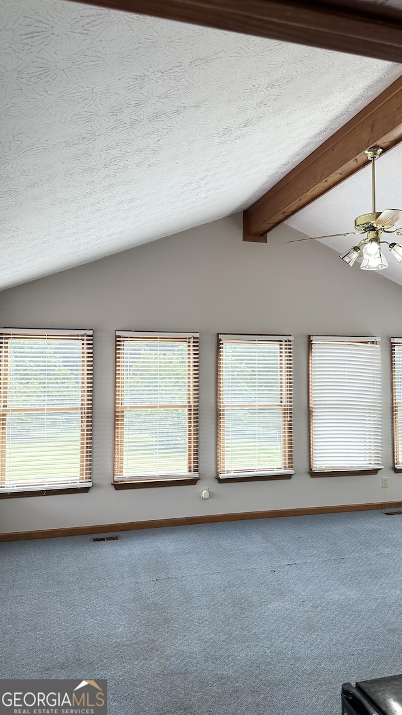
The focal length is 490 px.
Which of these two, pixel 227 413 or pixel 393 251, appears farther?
pixel 227 413

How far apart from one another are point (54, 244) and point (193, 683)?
116 inches

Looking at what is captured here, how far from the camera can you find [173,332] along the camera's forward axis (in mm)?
5363

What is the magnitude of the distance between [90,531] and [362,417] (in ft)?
11.2

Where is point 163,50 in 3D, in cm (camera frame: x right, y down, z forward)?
(-13, -103, 163)

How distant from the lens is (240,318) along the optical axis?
5.67 m

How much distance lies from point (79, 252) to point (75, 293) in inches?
32.9

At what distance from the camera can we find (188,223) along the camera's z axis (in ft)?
16.7

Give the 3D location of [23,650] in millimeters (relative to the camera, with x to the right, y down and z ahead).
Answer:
(-1062, 1754, 2924)

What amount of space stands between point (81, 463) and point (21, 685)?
264 centimetres

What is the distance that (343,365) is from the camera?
596 centimetres

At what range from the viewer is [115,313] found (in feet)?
17.2

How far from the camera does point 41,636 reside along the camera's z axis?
10.2 feet

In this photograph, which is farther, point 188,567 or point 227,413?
point 227,413

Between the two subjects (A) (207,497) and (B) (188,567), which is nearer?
(B) (188,567)

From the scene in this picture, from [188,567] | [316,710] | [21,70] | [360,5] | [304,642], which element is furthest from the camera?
[188,567]

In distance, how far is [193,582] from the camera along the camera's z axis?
3.91 m

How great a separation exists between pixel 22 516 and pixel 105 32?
14.9 ft

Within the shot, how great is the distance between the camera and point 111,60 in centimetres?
153

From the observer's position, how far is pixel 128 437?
5211mm

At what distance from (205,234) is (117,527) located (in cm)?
334

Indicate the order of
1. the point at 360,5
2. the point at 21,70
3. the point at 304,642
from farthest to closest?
1. the point at 304,642
2. the point at 21,70
3. the point at 360,5

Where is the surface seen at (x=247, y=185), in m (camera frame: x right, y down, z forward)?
(0.43, -1.57, 4.46)
